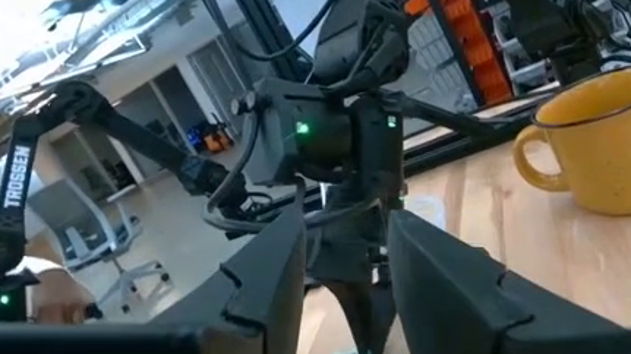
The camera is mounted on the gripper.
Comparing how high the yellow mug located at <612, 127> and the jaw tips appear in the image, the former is higher.
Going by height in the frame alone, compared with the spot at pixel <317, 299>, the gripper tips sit higher.
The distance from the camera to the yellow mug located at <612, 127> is 364 millimetres.
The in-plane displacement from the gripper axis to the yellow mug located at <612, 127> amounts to 231 millimetres right and 56 millimetres down.
